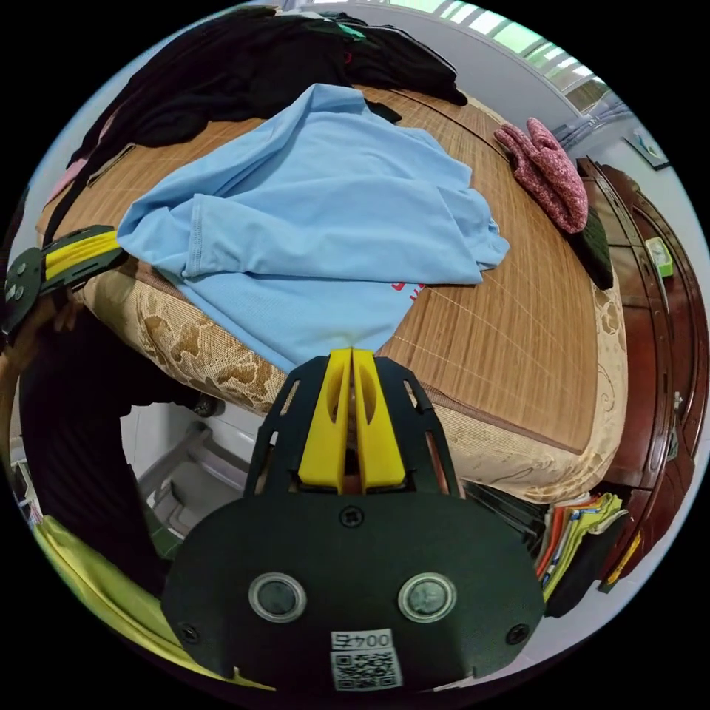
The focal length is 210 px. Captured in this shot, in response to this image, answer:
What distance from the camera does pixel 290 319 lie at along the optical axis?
186 mm

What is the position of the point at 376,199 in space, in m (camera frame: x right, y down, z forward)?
(0.023, -0.184, 0.194)

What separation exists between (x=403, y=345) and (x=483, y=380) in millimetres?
129

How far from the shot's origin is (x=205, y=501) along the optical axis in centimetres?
60.6

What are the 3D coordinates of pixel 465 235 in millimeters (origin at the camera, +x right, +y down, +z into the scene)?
(156, -177, 238)

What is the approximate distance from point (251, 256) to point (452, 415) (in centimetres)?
28.7

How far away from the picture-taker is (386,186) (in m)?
0.188

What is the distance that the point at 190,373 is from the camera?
200 millimetres

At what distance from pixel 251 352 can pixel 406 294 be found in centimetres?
17.4

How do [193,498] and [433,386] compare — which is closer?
[433,386]

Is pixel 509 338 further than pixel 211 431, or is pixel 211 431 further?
pixel 211 431

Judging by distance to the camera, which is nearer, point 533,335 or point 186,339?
point 186,339

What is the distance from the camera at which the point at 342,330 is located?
0.647ft

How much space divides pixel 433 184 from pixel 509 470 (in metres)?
0.468

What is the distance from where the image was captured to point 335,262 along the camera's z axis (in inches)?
7.76

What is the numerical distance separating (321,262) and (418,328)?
13.2cm

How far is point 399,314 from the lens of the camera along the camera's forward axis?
213mm

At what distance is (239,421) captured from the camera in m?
0.747

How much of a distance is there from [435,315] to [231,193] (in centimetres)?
29.8

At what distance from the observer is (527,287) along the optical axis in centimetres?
30.8

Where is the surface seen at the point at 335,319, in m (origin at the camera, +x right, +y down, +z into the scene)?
(-0.020, -0.038, 0.196)

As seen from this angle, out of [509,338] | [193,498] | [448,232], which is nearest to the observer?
[448,232]

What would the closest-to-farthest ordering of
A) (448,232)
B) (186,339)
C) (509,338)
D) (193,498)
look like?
(186,339) → (448,232) → (509,338) → (193,498)
